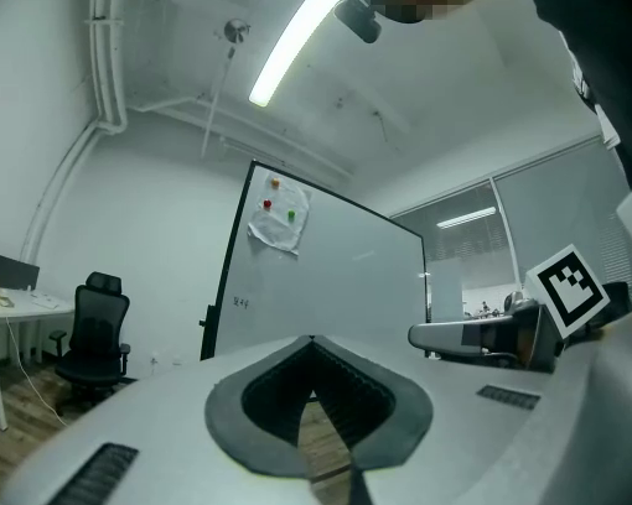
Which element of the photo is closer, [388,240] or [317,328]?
[317,328]

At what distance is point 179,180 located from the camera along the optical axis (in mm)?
1967

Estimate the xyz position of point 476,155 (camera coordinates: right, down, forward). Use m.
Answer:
(1.763, -1.052, 1.532)

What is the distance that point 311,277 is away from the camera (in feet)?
2.338

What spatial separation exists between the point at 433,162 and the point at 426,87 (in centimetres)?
96.0

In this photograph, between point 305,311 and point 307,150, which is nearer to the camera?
point 305,311

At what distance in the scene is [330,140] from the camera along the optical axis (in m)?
2.692

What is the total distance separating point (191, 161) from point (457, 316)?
3.598 meters

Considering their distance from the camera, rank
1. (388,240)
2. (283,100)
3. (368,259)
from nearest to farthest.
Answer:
(368,259), (388,240), (283,100)

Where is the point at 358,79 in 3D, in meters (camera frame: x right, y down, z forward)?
(0.501, -1.998, 1.658)

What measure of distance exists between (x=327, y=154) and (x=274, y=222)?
2761mm

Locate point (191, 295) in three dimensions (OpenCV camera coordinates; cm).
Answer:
(-138.2, 48.5, 183.7)

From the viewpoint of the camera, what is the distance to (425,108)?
1877mm

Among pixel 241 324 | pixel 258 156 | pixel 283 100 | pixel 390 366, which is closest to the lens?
pixel 390 366

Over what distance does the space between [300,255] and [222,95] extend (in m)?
2.700

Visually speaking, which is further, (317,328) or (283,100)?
(283,100)

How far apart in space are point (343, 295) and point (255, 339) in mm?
390

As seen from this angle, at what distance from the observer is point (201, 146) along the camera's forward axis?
2.207 m

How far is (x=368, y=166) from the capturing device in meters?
2.916

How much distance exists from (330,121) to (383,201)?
1.395 metres

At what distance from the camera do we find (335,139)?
2662mm

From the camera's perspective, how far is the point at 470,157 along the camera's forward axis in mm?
1590

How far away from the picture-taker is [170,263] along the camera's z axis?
1.767 m
